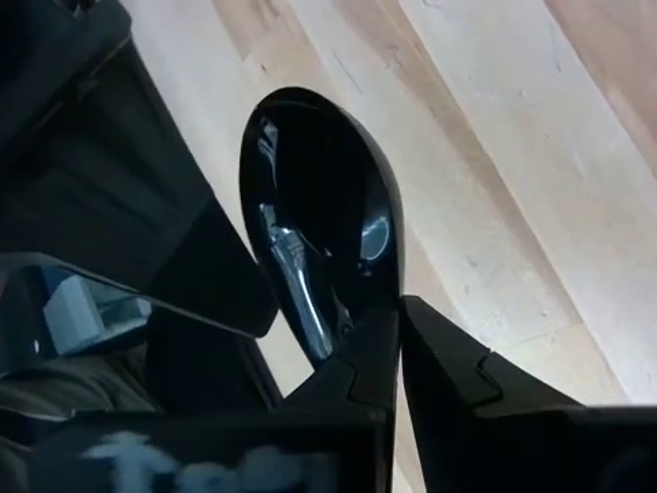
**Let me check the distance from the spot at column 330, row 238 to the glossy black teardrop plate at column 319, row 206. Give it in cm.**
0.9cm

**If you measured straight from the spot at column 341, row 44 to the spot at column 349, row 430 with a ruler, what would you get?
A: 20.1cm
B: 11.4cm**
A: 20.1cm

**What's the z-distance of the glossy black teardrop plate at column 319, row 206 from the camera?
A: 12.2cm
B: 5.6cm
C: 2.6cm**
A: 12.2cm

**So how far is the spot at column 459, row 336 from the spot at column 114, row 275?
A: 15.1cm
B: 29.6cm
C: 7.7cm
D: 3.9cm**
C: 7.7cm

**Guess how far the spot at column 100, row 80 is from the lens.
A: 18.2cm
B: 9.4cm**
B: 9.4cm

**Check if the spot at column 649, row 401 is closer to camera than the spot at column 114, row 275.
A: No
B: Yes**
A: No

**how much further is the spot at column 341, row 44 than the spot at column 330, row 238 from the cam
A: 8.3cm
B: 21.4cm
C: 13.3cm**
A: 8.3cm

**What depth does the camera see the spot at column 459, row 336 at?
A: 2.9cm
B: 4.8cm
C: 8.1cm**
C: 8.1cm

